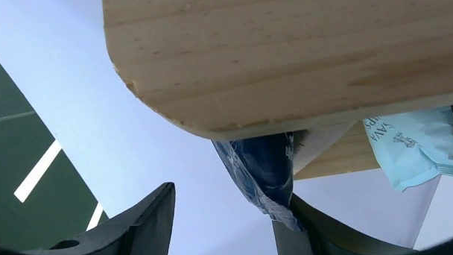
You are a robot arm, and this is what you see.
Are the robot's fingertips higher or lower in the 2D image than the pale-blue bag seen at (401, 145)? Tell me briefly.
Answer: In the 2D image, the robot's fingertips appear lower than the pale-blue bag seen at (401, 145).
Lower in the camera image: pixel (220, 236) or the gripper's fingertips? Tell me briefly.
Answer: In the camera image, pixel (220, 236) appears lower than the gripper's fingertips.
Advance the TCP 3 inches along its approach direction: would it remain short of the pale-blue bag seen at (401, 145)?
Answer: Yes.
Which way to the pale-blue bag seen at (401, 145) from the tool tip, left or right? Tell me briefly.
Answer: Relative to my fingers, the pale-blue bag seen at (401, 145) is on my right.
